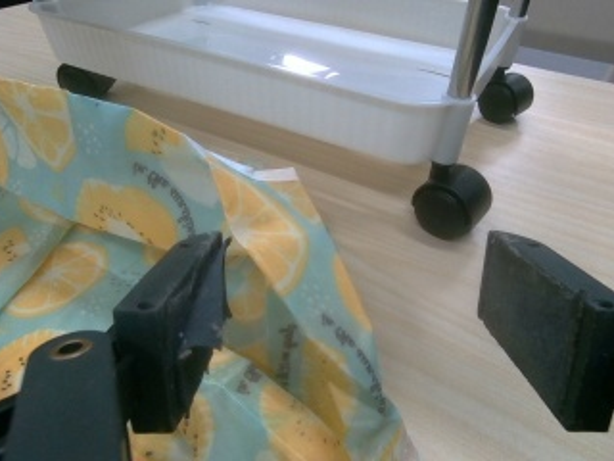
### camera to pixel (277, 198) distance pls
14.7 cm

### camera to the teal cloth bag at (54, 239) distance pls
21.7 cm

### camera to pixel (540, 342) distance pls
8.0 cm

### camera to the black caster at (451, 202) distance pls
21.6 cm

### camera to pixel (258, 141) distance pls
31.0 cm

